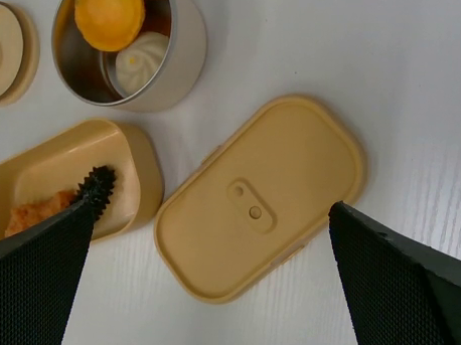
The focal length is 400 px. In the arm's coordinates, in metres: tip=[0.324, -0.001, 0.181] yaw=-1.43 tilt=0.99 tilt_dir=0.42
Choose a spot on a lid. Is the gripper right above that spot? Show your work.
Lid: at (260, 197)
Going straight down, the gripper lands at: (293, 194)
Error right in the picture ≈ -0.026 m
Error up in the picture ≈ -0.002 m
Picture right, in the arm's axes = (cos(yaw), sin(yaw)) = (cos(-1.43), sin(-1.43)) = (0.140, -0.990)
Picture up, in the arm's axes = (-sin(yaw), cos(yaw)) = (0.990, 0.140)
Move = error right × picture right + error up × picture up = -0.026 × (0.140, -0.990) + (-0.002) × (0.990, 0.140) = (-0.006, 0.025) m
New position = tip + move = (0.324, -0.001) + (-0.006, 0.025) = (0.318, 0.024) m
Length of the move = √((-0.006)² + 0.025²) = 0.026 m
Lined up (within 0.02 m)? 0.026 ≥ 0.02, so no
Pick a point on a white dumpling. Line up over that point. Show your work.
White dumpling: at (139, 60)
Going straight down, the gripper lands at: (293, 194)
Error right in the picture ≈ -0.115 m
Error up in the picture ≈ 0.104 m
Picture right, in the arm's axes = (cos(yaw), sin(yaw)) = (cos(-1.43), sin(-1.43)) = (0.140, -0.990)
Picture up, in the arm's axes = (-sin(yaw), cos(yaw)) = (0.990, 0.140)
Move = error right × picture right + error up × picture up = -0.115 × (0.140, -0.990) + 0.104 × (0.990, 0.140) = (0.087, 0.128) m
New position = tip + move = (0.324, -0.001) + (0.087, 0.128) = (0.411, 0.127) m
Length of the move = √(0.087² + 0.128²) = 0.155 m
Lined up already (within 0.02 m)? 0.155 ≥ 0.02, so no
